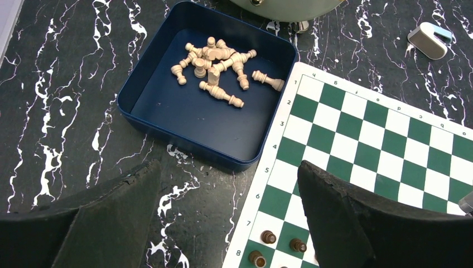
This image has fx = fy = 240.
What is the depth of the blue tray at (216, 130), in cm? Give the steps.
Actual size ≈ 19.5 cm
Opposite edges: (142, 55), (274, 113)
Size in pixels = √((274 - 142)² + (113 - 55)²) = 144 px
Depth = focal length · actual size / size in pixels = 240 · 19.5 / 144 = 32.5 cm
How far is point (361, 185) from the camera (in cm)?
33.8
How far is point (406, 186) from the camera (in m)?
0.345
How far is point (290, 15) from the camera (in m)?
0.360
